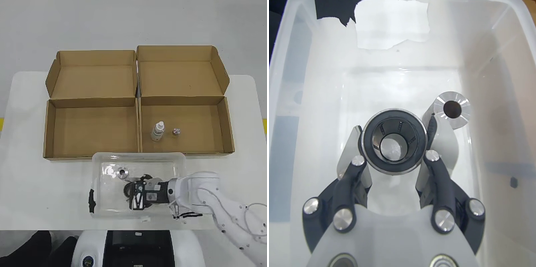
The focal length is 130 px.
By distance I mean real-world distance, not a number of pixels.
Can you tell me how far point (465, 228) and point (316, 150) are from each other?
0.139 metres

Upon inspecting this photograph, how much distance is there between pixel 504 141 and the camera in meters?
0.125

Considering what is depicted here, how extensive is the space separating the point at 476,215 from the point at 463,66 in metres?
0.184

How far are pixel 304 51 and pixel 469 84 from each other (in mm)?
189

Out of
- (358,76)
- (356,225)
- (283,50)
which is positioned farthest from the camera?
(358,76)

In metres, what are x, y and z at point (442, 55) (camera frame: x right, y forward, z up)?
(0.051, 0.165, 0.101)

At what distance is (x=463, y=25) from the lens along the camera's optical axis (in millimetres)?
125

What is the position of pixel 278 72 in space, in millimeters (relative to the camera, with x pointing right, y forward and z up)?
(-83, 80, 40)

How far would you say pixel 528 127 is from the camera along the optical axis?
0.100 metres

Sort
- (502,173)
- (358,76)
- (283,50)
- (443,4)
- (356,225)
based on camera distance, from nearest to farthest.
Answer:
1. (356,225)
2. (283,50)
3. (443,4)
4. (502,173)
5. (358,76)

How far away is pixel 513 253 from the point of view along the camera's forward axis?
0.374 ft

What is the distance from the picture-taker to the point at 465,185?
6.58 inches

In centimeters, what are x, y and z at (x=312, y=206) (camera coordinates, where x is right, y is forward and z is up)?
(-4.6, 6.6, -3.7)

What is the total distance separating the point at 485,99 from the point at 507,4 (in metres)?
0.088

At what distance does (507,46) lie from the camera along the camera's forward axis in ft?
0.370

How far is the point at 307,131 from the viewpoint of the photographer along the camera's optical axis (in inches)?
4.56

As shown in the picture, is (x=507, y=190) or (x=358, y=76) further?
(x=358, y=76)

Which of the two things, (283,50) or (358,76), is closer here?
(283,50)

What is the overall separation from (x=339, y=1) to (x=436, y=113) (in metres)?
0.127

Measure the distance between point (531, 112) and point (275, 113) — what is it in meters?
0.180

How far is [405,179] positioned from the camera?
165 mm

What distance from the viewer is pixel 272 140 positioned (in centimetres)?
7.5

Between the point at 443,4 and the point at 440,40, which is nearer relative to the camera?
the point at 443,4
